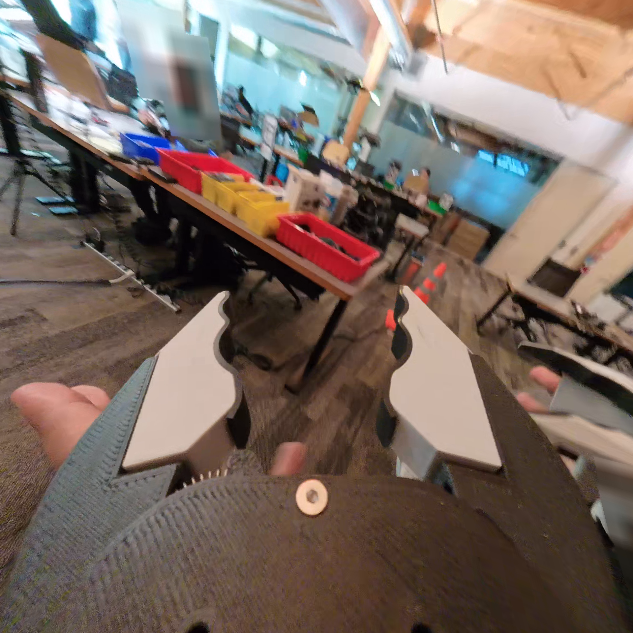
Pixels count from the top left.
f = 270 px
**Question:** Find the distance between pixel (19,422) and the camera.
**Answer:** ~98 centimeters

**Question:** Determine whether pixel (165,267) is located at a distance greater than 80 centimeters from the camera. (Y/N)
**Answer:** Y

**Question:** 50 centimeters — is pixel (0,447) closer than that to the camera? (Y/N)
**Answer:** N

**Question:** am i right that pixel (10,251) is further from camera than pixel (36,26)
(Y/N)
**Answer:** Y

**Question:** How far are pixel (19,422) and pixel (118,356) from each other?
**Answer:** ~41 centimeters

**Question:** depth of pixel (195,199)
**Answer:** ~120 centimeters

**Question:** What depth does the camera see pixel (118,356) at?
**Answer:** ~132 centimeters

